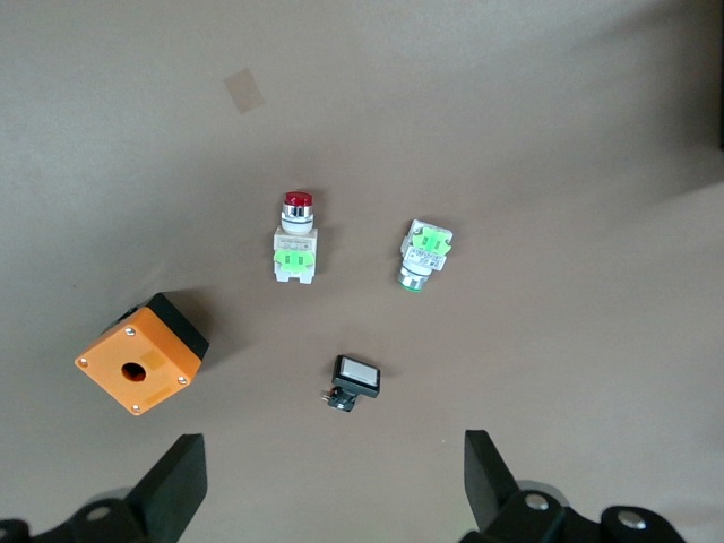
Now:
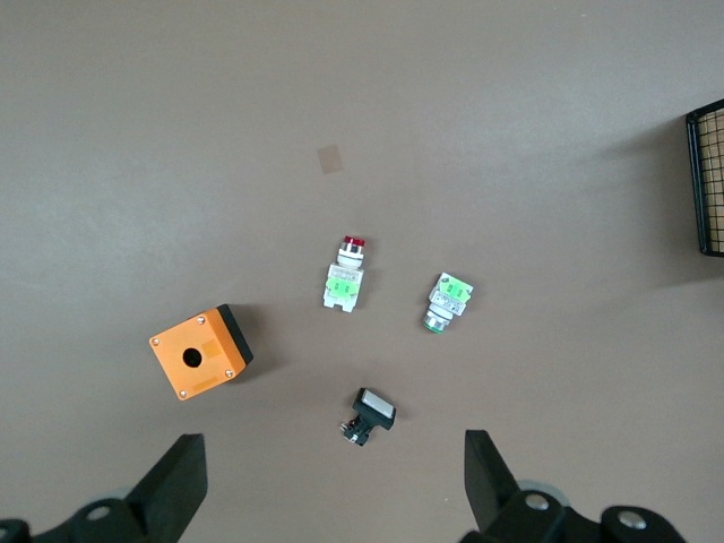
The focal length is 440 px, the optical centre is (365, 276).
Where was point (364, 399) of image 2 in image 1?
[344, 371]
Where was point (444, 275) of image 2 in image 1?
[415, 224]
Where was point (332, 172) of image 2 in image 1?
[251, 109]
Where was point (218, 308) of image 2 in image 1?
[151, 304]
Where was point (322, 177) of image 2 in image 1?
[240, 117]
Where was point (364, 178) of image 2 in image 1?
[296, 110]
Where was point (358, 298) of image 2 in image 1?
[316, 264]
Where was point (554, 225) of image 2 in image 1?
[547, 139]
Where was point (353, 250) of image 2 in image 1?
[299, 213]
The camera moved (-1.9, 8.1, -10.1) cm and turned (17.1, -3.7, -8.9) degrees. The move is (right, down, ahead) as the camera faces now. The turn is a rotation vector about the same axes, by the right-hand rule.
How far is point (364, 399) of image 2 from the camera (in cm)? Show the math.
In image 1: (344, 371)
Lens distortion: small
With the camera's turn undone = (344, 371) rotated by (-17.1, 3.7, 8.9) degrees = (345, 519)
Parallax in y = 519 - 399 = 120 px
Pixels from centre = 519 - 276 = 243 px
Depth = (focal length * move down - pixels from centre * move ahead) / parallax = (440 * 8.1 - 243 * (-10.1)) / 120 = (3564 - (-2454.3)) / 120 = 6018.3 / 120 = 50.2 cm
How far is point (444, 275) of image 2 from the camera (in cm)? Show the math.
In image 1: (415, 224)
Lens distortion: small
With the camera's turn undone = (415, 224) rotated by (-17.1, 3.7, 8.9) degrees = (442, 367)
Parallax in y = 367 - 275 = 92 px
Pixels from centre = 367 - 276 = 91 px
Depth = (focal length * move down - pixels from centre * move ahead) / parallax = (440 * 8.1 - 91 * (-10.1)) / 92 = (3564 - (-919.1)) / 92 = 4483.1 / 92 = 48.7 cm
